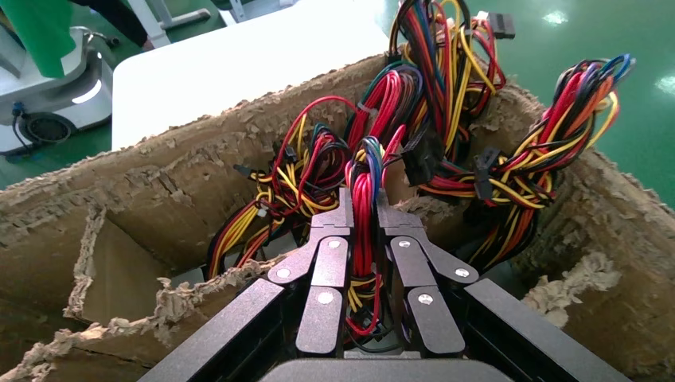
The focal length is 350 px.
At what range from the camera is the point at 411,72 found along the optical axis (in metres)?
0.225

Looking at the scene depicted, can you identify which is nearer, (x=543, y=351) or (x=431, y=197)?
(x=543, y=351)

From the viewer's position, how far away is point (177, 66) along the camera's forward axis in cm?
75.7

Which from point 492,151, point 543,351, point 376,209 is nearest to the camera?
point 543,351

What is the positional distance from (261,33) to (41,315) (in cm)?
70.3

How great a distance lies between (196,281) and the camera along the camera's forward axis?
0.955 ft

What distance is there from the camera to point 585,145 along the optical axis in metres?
0.153

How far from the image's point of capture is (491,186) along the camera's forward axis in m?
0.170

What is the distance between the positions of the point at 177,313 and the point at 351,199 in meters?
0.115

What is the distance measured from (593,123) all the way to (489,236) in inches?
3.67

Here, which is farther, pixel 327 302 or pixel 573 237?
pixel 573 237

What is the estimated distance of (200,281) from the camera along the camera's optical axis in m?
0.291

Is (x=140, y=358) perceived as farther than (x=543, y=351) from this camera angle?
Yes

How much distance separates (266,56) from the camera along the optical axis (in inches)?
28.98

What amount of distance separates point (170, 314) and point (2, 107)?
1.816 m

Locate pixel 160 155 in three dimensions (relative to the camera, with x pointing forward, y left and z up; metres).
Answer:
(0.224, 0.116, 0.025)

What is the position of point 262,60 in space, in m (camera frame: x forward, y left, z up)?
(0.730, 0.164, 0.285)

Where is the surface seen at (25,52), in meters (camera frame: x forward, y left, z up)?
(1.492, 1.360, 0.616)

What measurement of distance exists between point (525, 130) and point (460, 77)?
0.050 m

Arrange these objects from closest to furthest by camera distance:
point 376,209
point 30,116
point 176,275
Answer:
point 376,209 → point 176,275 → point 30,116

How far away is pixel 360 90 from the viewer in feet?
0.801

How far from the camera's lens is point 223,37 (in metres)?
0.802

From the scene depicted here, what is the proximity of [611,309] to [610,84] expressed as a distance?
0.119m
